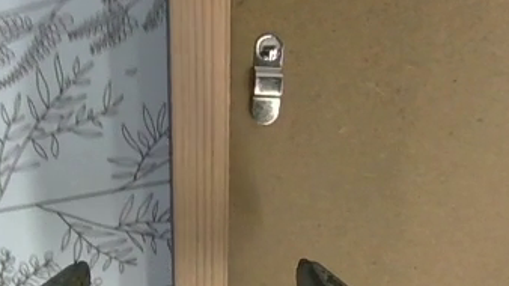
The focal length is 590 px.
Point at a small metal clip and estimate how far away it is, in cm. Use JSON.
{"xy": [270, 51], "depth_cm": 16.2}
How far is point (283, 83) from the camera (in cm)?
16.5
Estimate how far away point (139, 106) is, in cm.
16.7
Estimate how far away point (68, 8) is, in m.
0.156
